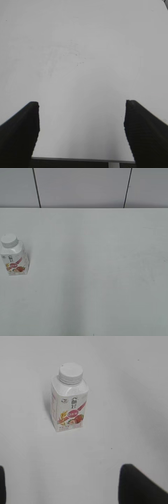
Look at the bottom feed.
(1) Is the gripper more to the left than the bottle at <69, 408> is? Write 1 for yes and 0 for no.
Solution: 1
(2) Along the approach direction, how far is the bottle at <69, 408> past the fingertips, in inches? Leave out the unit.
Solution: 9.6
